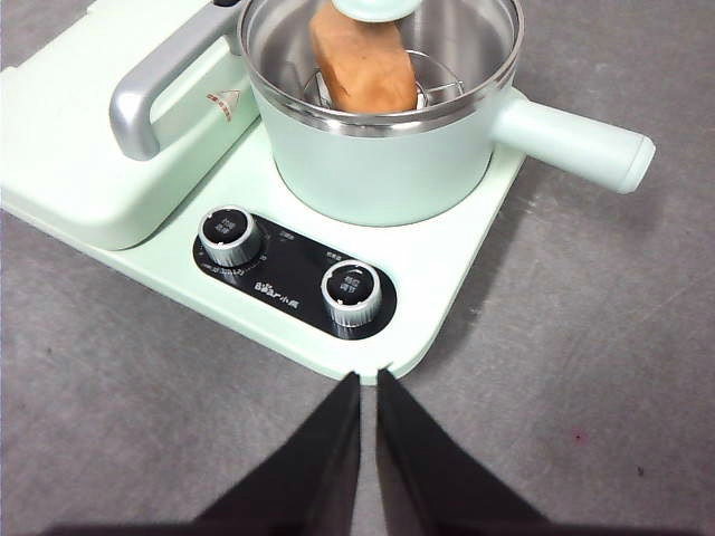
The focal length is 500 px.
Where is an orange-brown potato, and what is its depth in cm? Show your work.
Pixel: (361, 60)
Edges: (322, 72), (401, 44)
Size in the image = sqrt((401 - 322)^2 + (72 - 44)^2) = 84 px
True size: about 4.8 cm
Depth = focal length * true size / size in the image = 500 * 4.8 / 84 = 28.6 cm
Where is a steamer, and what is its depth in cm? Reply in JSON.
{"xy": [380, 169], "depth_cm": 27.3}
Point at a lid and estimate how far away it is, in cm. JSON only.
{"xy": [468, 44], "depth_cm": 31.7}
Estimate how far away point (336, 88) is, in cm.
28.9
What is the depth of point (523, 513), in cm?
6.8
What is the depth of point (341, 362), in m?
0.276
